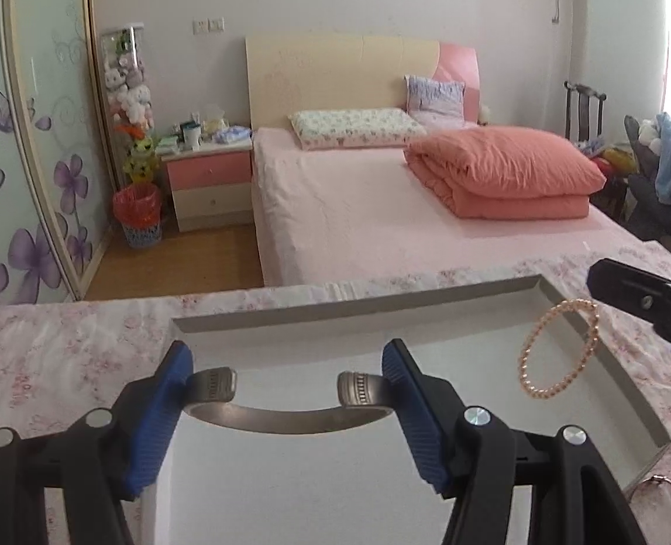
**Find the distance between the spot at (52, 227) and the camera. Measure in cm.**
111 centimetres.

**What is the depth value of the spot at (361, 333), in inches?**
11 inches.

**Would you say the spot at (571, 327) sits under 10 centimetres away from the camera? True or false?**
False.

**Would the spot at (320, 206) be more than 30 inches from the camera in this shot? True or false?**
True.

